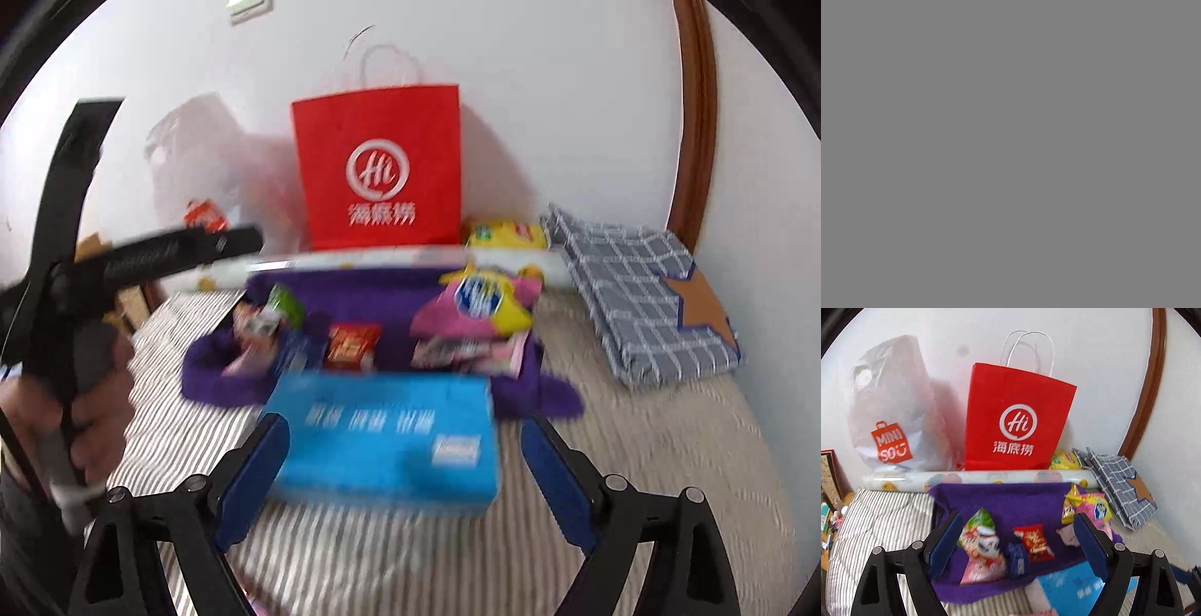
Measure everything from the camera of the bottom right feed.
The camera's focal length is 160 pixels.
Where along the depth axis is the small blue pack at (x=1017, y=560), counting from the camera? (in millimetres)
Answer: 182mm.
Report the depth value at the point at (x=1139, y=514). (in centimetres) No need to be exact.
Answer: It's about 32cm away.
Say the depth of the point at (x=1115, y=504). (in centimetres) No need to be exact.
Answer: 35cm.
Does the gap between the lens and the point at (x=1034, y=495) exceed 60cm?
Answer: No.
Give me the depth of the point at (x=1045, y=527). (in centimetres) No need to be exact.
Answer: Around 29cm.
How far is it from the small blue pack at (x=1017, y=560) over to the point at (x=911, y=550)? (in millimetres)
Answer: Approximately 163mm.
